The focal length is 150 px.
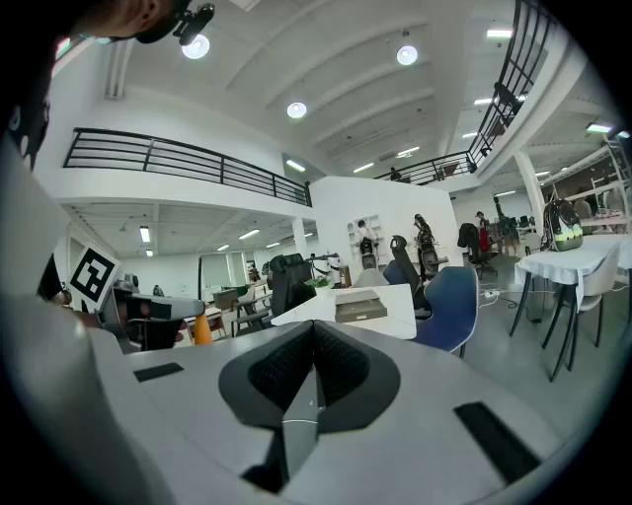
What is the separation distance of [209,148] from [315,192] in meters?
3.411

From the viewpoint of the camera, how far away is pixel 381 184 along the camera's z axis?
145.09 inches

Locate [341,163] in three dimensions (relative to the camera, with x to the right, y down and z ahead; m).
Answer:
(1.289, -4.498, 7.061)

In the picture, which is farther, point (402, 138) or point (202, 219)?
point (402, 138)

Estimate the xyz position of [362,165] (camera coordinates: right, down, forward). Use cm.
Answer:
(250.7, -455.5, 721.3)

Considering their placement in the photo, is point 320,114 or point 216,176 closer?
point 216,176

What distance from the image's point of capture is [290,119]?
4.284m

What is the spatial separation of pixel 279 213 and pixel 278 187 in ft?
3.078

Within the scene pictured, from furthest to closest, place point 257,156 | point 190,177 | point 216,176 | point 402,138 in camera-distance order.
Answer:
point 402,138, point 257,156, point 216,176, point 190,177

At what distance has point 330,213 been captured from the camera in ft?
15.073

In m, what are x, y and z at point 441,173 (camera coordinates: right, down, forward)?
(4.315, -2.634, 3.881)

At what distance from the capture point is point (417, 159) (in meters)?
5.746

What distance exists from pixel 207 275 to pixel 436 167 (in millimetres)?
10715

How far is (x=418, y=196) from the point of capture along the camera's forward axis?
320.7 cm

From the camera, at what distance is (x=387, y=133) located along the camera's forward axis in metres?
5.044

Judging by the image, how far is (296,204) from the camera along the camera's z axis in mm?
4314

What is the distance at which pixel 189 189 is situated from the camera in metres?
2.037

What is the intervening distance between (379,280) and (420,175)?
5.077 meters

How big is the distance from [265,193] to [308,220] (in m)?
1.781

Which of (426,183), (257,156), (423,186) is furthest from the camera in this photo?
(426,183)

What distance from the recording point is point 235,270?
7.206m

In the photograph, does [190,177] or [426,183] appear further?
[426,183]

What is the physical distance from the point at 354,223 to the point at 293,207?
178.5cm
